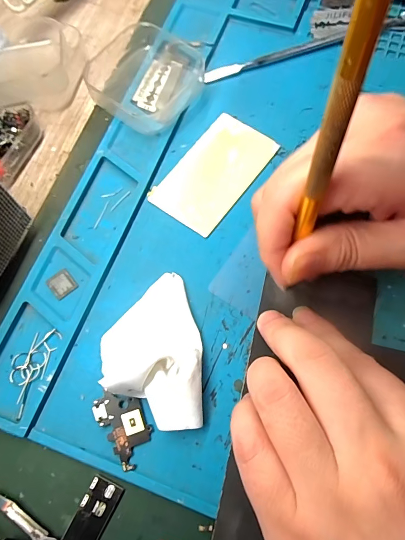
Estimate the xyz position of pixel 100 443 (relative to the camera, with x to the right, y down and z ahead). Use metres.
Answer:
(-0.052, 0.089, 0.156)

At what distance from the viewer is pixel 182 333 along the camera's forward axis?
0.174m

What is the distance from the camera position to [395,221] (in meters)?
0.146

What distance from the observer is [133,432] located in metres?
0.156

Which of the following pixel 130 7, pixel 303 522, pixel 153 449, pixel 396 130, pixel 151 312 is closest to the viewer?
pixel 303 522

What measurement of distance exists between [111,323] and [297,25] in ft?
0.809

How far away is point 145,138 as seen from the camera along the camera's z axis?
0.768ft

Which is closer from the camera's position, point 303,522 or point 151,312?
point 303,522

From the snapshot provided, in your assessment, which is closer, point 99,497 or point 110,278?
point 99,497

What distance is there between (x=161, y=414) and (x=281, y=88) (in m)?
0.224

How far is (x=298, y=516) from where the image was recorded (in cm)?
9.9

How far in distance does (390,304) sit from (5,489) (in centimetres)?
22.3

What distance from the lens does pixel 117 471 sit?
15.0 centimetres

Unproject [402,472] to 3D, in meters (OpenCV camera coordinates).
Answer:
(0.063, 0.064, 0.094)

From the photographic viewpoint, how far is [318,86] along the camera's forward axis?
252mm

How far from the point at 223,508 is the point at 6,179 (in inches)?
9.26

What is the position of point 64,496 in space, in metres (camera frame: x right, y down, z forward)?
(-0.068, 0.113, 0.148)

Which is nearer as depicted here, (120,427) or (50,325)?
(120,427)

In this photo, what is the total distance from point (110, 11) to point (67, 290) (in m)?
0.226

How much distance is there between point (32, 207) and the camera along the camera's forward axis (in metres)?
0.226

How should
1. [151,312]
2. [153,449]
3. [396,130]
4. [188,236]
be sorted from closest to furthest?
[396,130] → [153,449] → [151,312] → [188,236]

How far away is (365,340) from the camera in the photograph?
176mm

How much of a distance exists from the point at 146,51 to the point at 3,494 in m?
0.283
